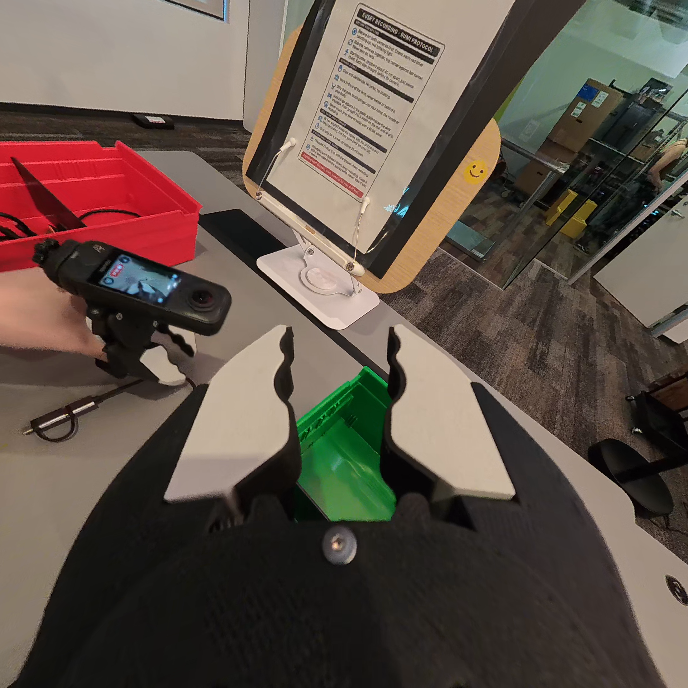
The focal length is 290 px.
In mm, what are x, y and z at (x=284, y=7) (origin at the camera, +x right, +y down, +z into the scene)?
(-485, -2752, 2362)

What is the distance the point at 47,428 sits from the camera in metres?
0.289

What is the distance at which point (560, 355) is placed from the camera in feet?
7.056

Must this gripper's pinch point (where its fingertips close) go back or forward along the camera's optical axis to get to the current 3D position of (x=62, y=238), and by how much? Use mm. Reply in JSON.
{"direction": "forward", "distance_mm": 182}

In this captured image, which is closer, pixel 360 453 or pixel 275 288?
pixel 360 453

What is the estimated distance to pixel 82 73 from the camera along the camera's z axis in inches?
79.72

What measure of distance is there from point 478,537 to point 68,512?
1.180 ft

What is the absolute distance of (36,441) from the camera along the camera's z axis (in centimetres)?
28.2

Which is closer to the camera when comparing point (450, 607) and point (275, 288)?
point (450, 607)

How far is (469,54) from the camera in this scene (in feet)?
0.999

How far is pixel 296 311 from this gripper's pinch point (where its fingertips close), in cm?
38.1

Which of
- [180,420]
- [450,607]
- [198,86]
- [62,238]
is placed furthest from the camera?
[198,86]

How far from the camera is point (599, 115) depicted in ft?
13.121

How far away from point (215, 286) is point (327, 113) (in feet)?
1.033

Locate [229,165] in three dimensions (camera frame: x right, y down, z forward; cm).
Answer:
(-96.9, -150.7, 243.6)

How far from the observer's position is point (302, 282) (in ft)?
1.839

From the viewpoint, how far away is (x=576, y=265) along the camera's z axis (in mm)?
3689

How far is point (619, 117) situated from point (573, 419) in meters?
4.990

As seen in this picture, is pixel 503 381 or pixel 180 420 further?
pixel 503 381

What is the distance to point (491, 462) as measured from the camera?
6.8 cm

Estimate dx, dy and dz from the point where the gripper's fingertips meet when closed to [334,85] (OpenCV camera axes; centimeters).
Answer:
(-1.1, -33.2, 23.3)

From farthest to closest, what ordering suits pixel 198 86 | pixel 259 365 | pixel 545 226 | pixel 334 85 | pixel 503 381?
pixel 545 226, pixel 198 86, pixel 503 381, pixel 334 85, pixel 259 365

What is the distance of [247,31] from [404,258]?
3637 millimetres

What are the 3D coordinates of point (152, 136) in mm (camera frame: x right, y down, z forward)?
(-1542, -1668, 2323)

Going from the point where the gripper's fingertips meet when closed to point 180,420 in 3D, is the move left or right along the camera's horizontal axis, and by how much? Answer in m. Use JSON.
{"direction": "left", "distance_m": 0.044}

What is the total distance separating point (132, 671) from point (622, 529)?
0.656m

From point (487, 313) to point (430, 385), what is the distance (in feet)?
7.845
